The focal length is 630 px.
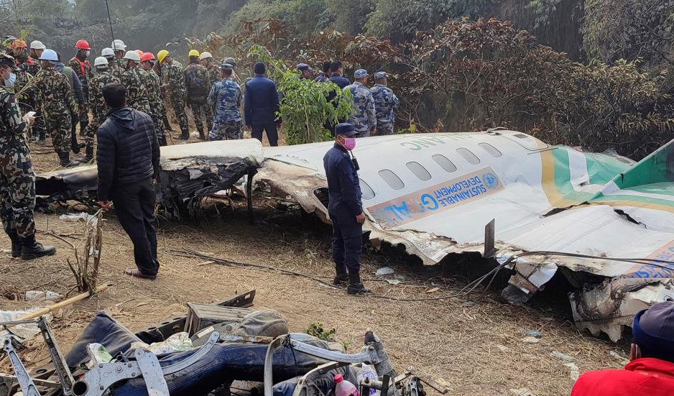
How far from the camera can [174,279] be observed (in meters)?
6.83

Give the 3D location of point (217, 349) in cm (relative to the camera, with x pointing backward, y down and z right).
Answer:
(-319, 76, -60)

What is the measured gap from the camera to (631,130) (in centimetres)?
1542

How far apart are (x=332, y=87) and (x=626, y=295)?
253 inches

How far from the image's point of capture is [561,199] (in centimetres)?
1051

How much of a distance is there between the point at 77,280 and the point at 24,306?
0.55 metres

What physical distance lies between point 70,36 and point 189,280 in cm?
4367

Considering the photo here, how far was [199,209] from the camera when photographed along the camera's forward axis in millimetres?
9104

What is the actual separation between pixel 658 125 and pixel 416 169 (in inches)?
362

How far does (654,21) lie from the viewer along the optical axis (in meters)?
16.9

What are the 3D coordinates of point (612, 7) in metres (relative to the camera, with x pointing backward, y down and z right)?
(-17.25, -5.19, 7.51)

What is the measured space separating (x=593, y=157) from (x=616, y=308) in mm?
6713

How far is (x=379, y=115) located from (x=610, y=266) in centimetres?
679

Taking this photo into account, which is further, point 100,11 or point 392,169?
point 100,11

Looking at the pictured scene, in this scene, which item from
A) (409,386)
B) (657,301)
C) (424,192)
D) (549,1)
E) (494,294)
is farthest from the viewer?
(549,1)

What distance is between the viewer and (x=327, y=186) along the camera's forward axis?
8232mm

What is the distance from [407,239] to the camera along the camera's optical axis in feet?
25.7

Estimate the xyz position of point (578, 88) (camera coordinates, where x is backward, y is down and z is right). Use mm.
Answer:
(-15655, -2720, 5972)

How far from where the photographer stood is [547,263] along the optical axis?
699 cm

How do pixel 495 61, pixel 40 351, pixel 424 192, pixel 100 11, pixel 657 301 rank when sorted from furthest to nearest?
pixel 100 11 > pixel 495 61 > pixel 424 192 > pixel 657 301 > pixel 40 351

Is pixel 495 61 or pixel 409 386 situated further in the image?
pixel 495 61

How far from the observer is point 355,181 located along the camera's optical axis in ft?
22.5

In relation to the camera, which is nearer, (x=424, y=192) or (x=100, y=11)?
(x=424, y=192)
